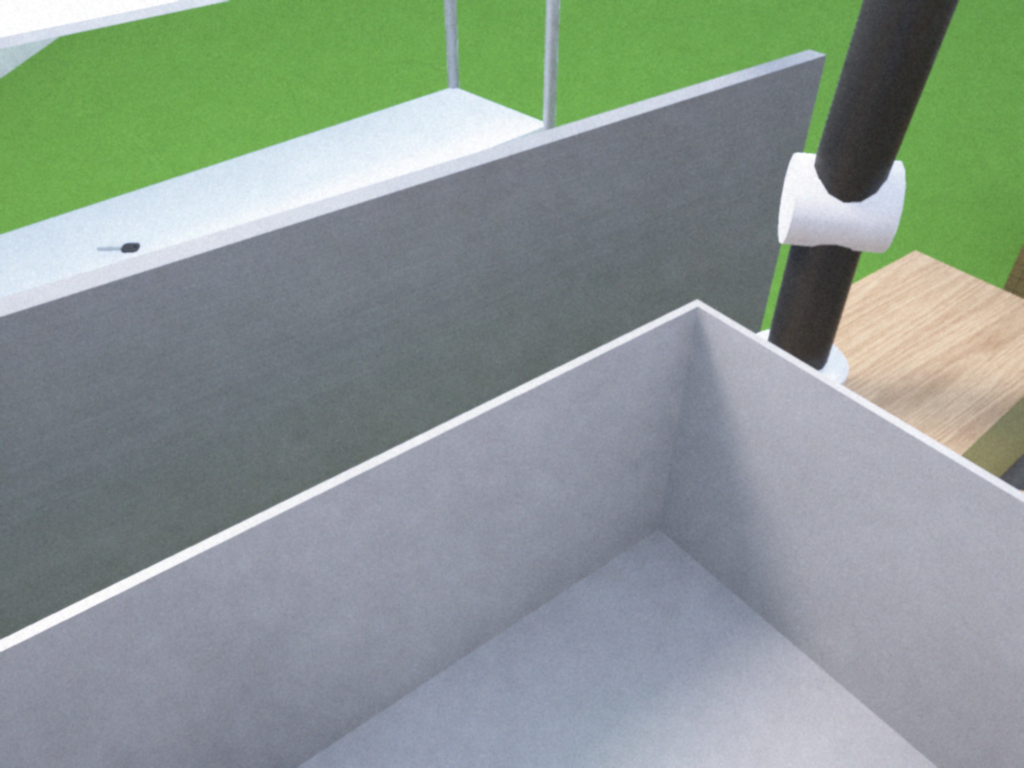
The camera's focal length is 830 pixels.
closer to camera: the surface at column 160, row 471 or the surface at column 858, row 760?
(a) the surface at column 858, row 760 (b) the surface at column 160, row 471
a

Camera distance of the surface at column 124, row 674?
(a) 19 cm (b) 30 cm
b

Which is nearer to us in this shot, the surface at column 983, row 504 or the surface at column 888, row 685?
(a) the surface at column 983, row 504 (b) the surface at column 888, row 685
a

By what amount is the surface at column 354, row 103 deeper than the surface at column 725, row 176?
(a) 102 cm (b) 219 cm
b

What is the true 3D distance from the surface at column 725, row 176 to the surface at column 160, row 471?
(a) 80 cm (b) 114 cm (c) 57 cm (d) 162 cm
c

